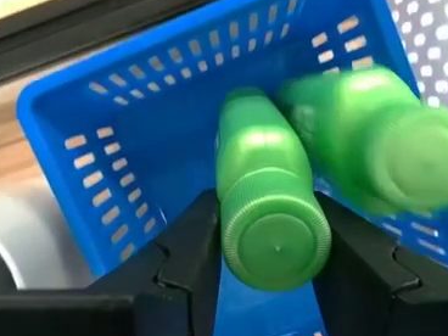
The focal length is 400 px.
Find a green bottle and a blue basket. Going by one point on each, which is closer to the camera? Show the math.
Green bottle: at (391, 147), depth ≈ 7.7 cm
Blue basket: at (118, 115), depth ≈ 16.7 cm
Depths: 7.7 < 16.7
Closer: green bottle
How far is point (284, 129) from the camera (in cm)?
9.5
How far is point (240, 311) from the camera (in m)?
0.182
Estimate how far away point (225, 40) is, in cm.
13.8
